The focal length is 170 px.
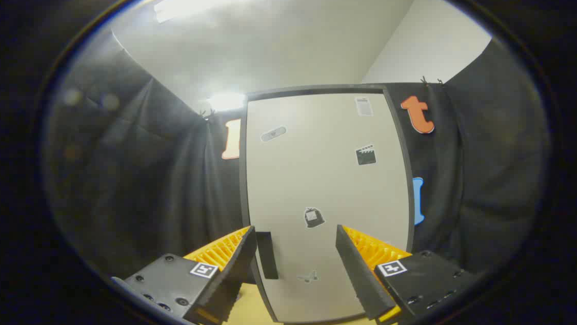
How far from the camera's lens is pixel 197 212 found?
0.791m

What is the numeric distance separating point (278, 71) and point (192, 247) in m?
2.038

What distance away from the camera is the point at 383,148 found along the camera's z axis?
29.9cm

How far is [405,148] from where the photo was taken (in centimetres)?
29.3

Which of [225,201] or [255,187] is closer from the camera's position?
[255,187]

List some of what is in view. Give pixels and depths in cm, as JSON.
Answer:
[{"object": "dark vertical handle", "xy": [267, 255], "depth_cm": 26.9}, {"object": "shoe cabinet door", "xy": [321, 194], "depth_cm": 29.2}]

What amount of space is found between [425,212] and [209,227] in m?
1.176

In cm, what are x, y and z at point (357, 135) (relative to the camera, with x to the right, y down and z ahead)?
(13.6, -6.1, 31.1)

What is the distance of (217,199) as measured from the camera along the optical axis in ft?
2.835

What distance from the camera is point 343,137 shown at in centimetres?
31.3

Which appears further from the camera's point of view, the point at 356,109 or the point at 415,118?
the point at 415,118

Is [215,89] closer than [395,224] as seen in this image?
No

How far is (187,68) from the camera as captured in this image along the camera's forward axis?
132.5 cm

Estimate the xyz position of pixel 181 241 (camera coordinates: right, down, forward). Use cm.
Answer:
(-54.1, 44.6, 61.7)

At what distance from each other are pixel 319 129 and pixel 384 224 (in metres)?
0.252

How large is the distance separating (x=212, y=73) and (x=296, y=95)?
1.800 m

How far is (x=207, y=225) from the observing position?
33.19 inches

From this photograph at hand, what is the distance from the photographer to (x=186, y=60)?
1.192 m
